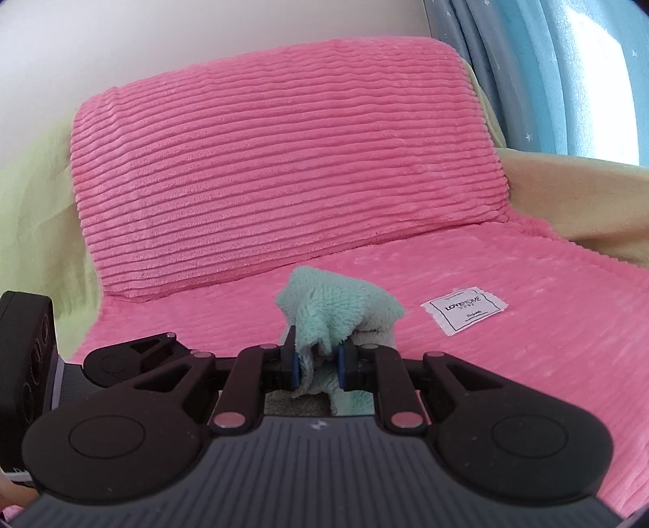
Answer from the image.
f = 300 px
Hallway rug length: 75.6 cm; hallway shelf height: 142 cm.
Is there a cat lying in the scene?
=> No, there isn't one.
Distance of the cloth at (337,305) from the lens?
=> Estimated at 4.5 inches.
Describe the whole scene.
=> A black two-fingered gripper holds a bunched, fuzzy pale green cloth in front of a seat or bed covered in pink plush fabric. A ribbed pink section rises at the back, and a white printed tag lies on the pink surface to the right. Behind it are a pale wall and blue curtain-like fabric.
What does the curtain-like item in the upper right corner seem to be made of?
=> It seems to be made of thin woven fabric.
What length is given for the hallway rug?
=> The hallway rug is listed as 75.6 cm long.
